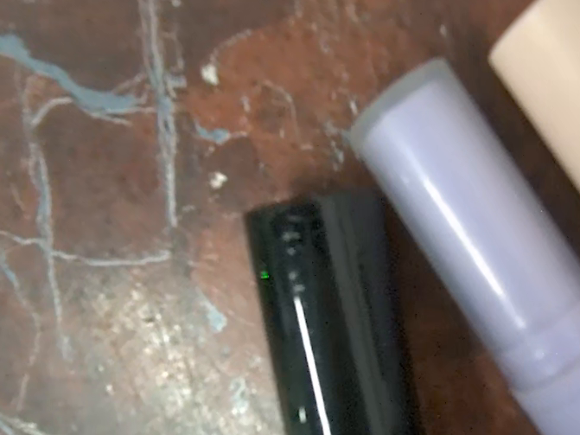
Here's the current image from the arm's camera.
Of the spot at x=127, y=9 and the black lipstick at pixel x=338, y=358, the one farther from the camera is the spot at x=127, y=9.
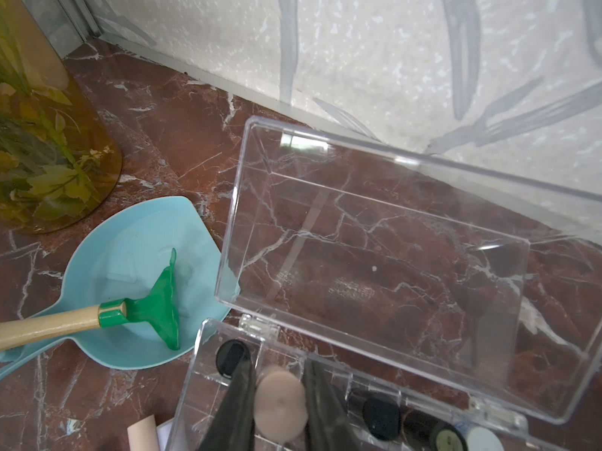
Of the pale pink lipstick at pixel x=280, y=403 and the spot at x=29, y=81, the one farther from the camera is the spot at x=29, y=81.
